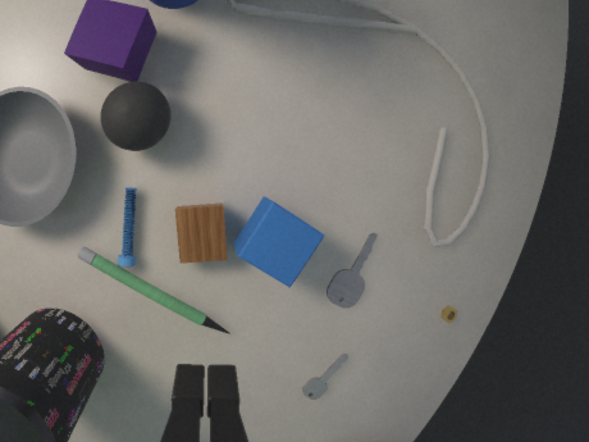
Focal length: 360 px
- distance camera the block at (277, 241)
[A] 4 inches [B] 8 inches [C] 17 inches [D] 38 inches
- [B] 8 inches
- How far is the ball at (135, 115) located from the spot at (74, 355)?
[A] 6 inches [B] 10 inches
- [A] 6 inches
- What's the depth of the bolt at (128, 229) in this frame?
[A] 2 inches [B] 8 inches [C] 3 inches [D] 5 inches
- [B] 8 inches
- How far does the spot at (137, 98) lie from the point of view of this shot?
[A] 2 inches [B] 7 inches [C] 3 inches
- [B] 7 inches
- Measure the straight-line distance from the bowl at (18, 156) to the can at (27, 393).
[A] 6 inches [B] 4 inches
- [A] 6 inches
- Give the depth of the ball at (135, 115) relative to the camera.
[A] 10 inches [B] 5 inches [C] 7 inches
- [C] 7 inches
